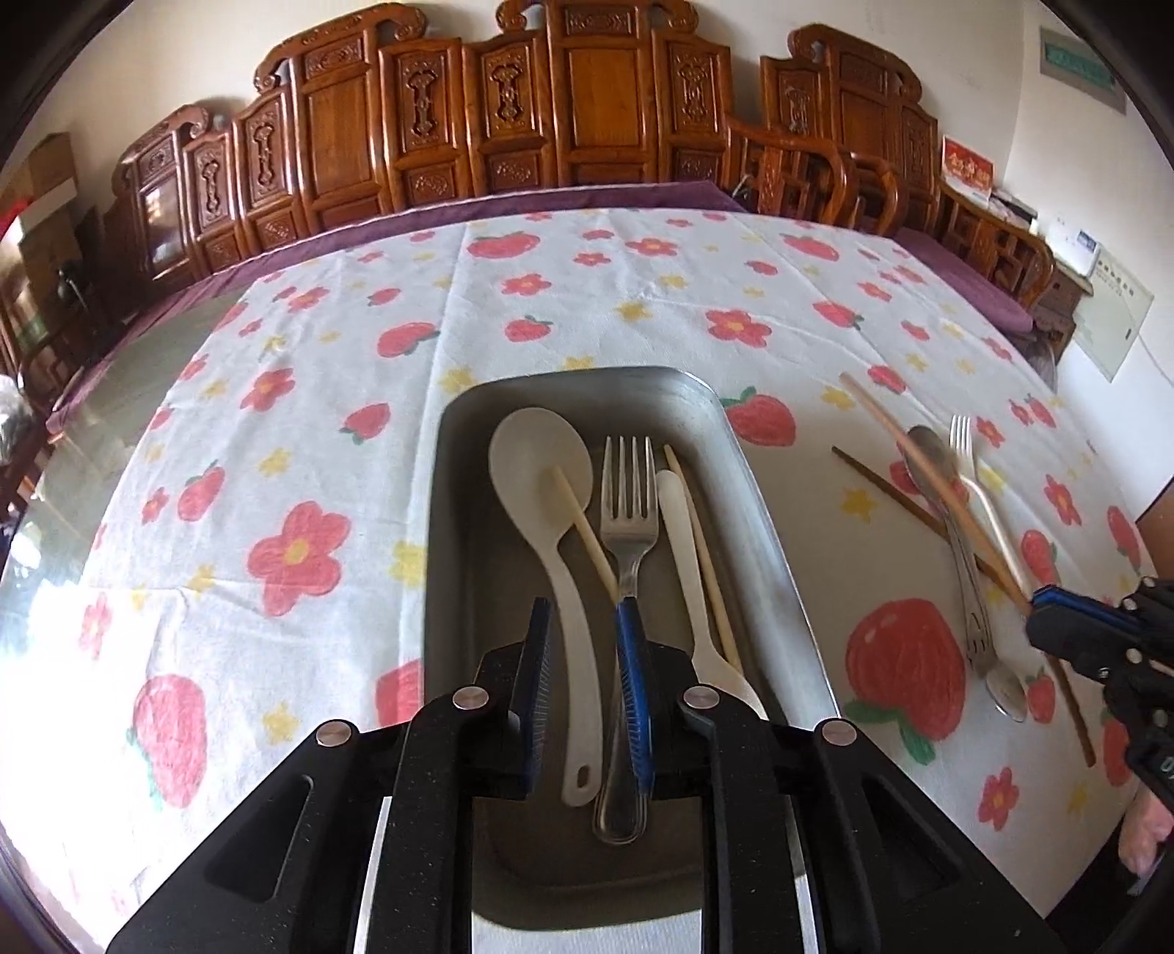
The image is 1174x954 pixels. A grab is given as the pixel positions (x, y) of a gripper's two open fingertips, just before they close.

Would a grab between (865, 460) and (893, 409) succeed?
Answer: No

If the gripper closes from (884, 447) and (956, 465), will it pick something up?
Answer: Yes

